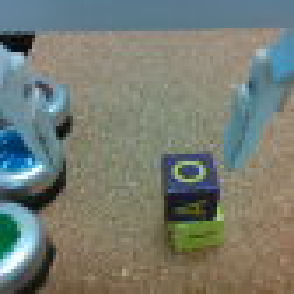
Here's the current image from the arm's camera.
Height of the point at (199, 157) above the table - 6.8 centimetres
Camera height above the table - 25.2 centimetres
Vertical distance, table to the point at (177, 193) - 6.4 centimetres
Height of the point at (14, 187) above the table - 3.1 centimetres
